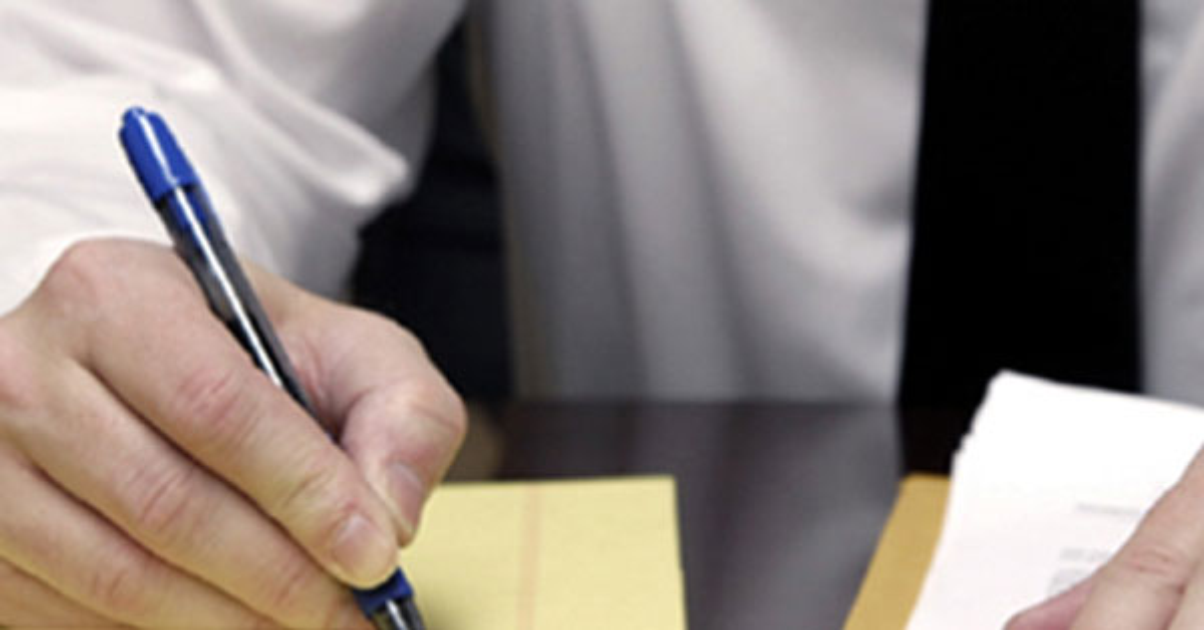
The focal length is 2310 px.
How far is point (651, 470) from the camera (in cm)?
66.5
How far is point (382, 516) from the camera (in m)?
0.527
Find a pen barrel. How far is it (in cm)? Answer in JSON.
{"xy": [227, 285], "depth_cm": 54.4}
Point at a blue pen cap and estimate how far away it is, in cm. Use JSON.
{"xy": [155, 153], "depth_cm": 53.6}
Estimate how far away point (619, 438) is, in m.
0.691
